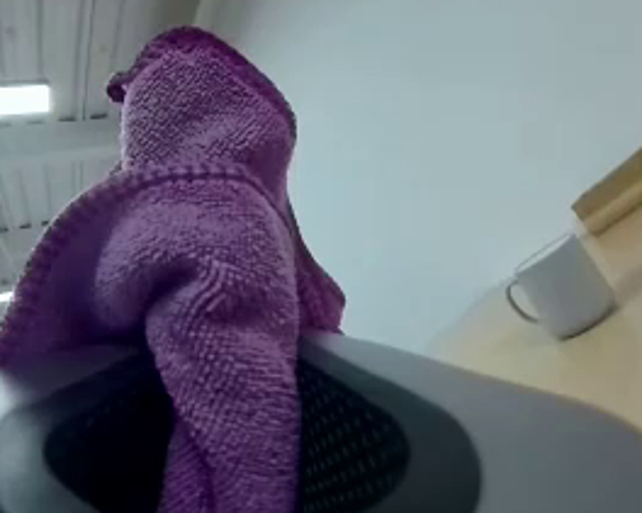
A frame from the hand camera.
Query: What's the depth to the spot at column 186, row 139? Reply in plain English.
Result: The camera is 0.09 m from the spot at column 186, row 139.
Query: Please estimate how far the spot at column 579, row 256 lies from the spot at column 20, row 173. Reply in plain English.
Result: 3.25 m
Query: Distance from camera to the pale mug seen at column 565, row 285 minus distance to the purple cloth seen at column 193, row 319: what is it? Reply in plain English.
Result: The pale mug seen at column 565, row 285 is farther by 0.30 m.
